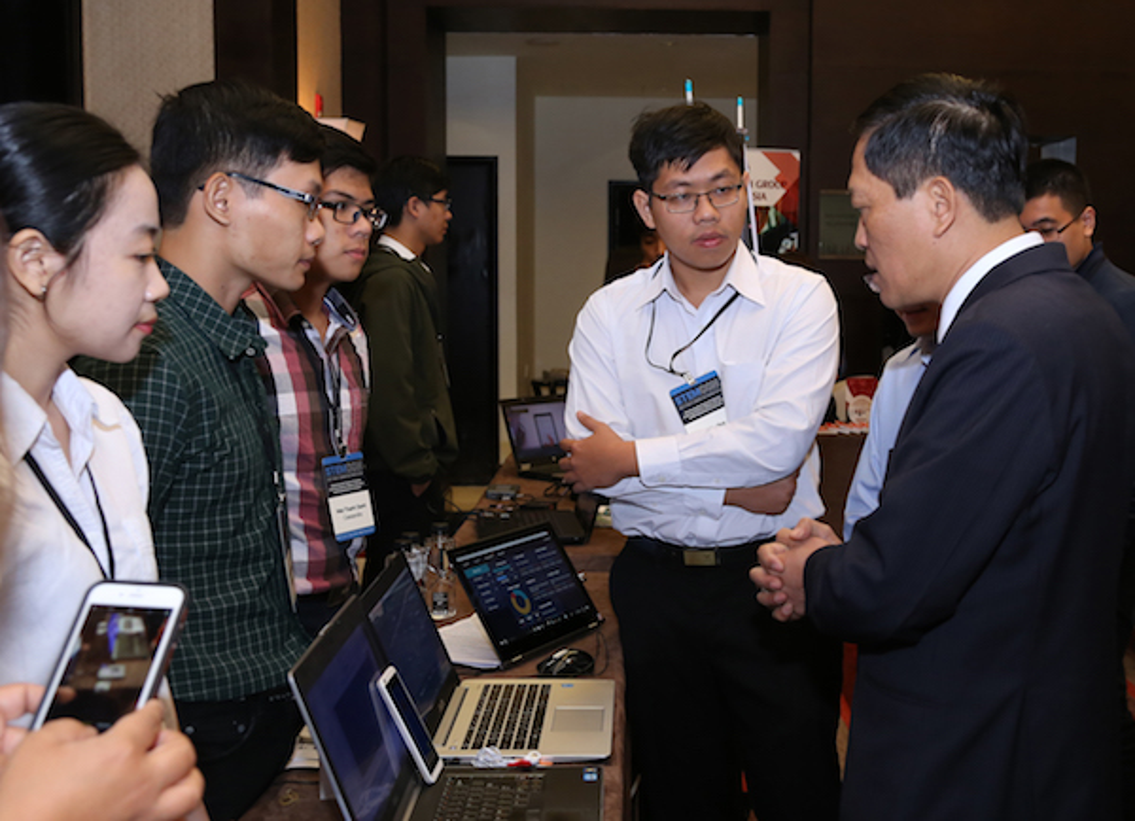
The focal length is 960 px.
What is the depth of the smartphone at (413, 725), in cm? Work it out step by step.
Opposite edges: (383, 671), (437, 780)
Actual span across the line of sight: about 17.6 cm
Span in the image = sqrt((437 - 383)^2 + (780 - 671)^2) = 122 px
Distance from the camera = focal length * actual span / span in the image = 960 * 17.6 / 122 = 138.5 cm
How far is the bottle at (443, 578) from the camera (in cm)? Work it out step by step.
Opposite edges: (440, 523), (443, 622)
Actual span across the line of sight: about 24.3 cm
Span in the image = sqrt((443 - 440)^2 + (622 - 523)^2) = 99 px
Distance from the camera = focal length * actual span / span in the image = 960 * 24.3 / 99 = 235.6 cm
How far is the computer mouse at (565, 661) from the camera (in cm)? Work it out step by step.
Opposite edges: (537, 665), (595, 665)
Actual span across the line of sight: about 11.9 cm
Span in the image = 595 - 537 = 58 px
Distance from the camera = focal length * actual span / span in the image = 960 * 11.9 / 58 = 197.0 cm
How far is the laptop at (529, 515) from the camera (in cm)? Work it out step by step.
Opposite edges: (475, 527), (595, 518)
Actual span across the line of sight: about 38.4 cm
Span in the image = sqrt((595 - 475)^2 + (527 - 518)^2) = 120 px
Distance from the camera = focal length * actual span / span in the image = 960 * 38.4 / 120 = 307.2 cm
